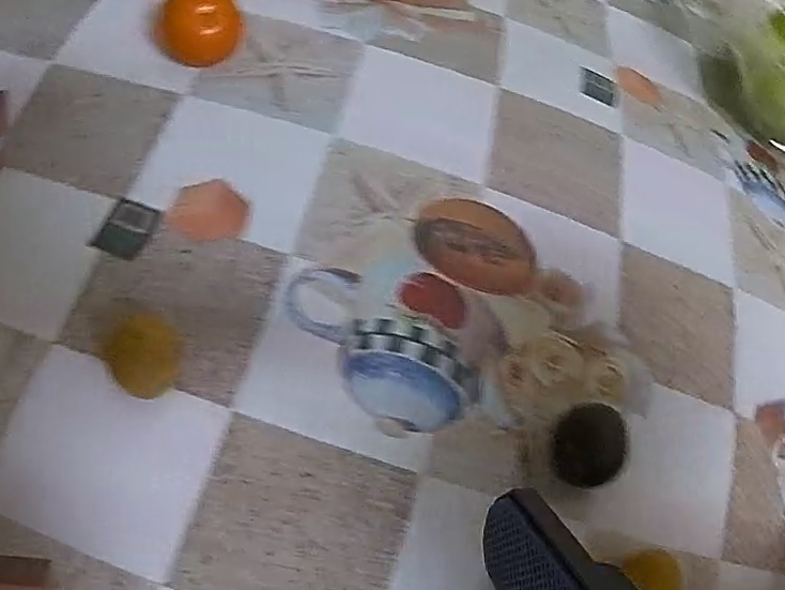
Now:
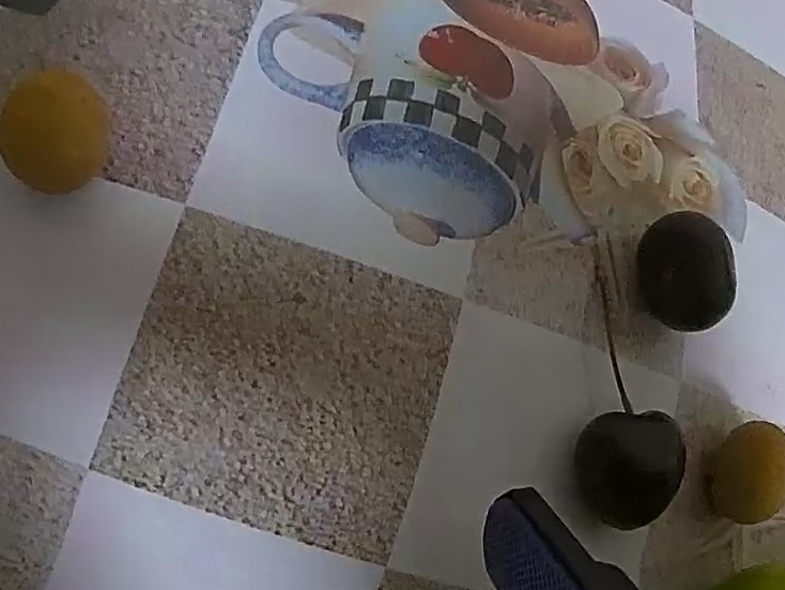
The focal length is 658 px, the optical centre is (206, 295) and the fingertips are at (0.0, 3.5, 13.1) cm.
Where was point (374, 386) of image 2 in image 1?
[358, 533]
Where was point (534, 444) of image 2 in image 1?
[472, 571]
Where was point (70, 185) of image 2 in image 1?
[153, 393]
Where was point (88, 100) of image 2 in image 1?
[164, 330]
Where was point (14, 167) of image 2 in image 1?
[113, 377]
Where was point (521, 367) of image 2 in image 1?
[463, 519]
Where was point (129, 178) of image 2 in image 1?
[194, 389]
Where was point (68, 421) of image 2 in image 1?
[148, 553]
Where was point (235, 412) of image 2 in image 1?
[264, 550]
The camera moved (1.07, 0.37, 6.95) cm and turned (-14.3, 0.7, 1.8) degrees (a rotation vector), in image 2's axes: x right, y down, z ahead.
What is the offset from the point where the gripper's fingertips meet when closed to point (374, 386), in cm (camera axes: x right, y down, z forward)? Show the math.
In image 1: (358, 533)
Lens distortion: too large to triangulate
Estimated depth ≈ 13.6 cm
Right of the camera = (x - centre x) × depth / focal length = (374 - 206) × 13.6 / 658 = 3.5 cm
Down from the camera = (y - centre y) × depth / focal length = (386 - 295) × 13.6 / 658 = 1.9 cm
From the fingertips = (right, down, depth) - fingertips = (3.5, 1.9, 13.6) - (0.0, 3.5, 13.1) = (3.5, -1.6, 0.5) cm
Between the fingers? maybe
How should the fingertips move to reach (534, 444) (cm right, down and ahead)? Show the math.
In image 1: (472, 571)
Lens distortion: too large to triangulate
Estimated depth ≈ 13.2 cm
Right of the camera ≈ 7.4 cm
Down from the camera ≈ 3.4 cm
From the fingertips = (right, down, depth) - fingertips = (7.4, 3.4, 13.2) - (0.0, 3.5, 13.1) = (7.4, -0.1, 0.1) cm
Between the fingers? no
